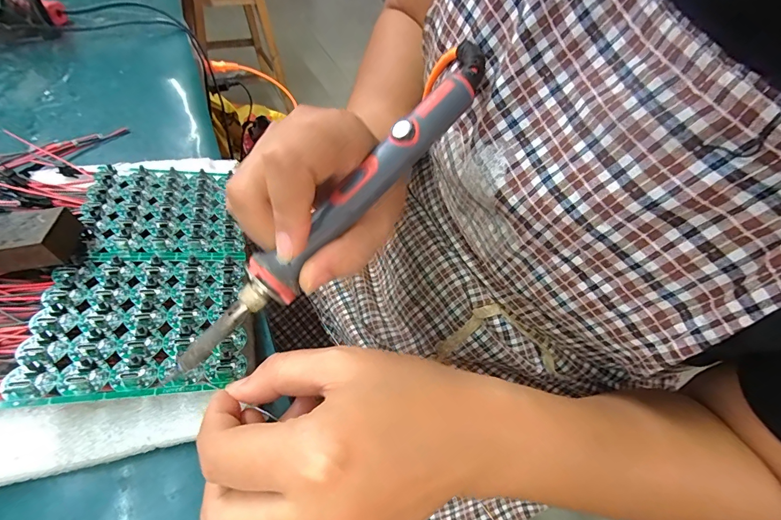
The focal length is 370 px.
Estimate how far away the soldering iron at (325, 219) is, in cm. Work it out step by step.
Edges: (481, 50), (164, 382)
Actual size across the line of sight: about 21.8 cm
Size in pixels = sqrt((481 - 164)^2 + (382 - 50)^2) = 459 px
Distance from the camera = focal length * actual size / size in pixels = 370 * 21.8 / 459 = 17.6 cm
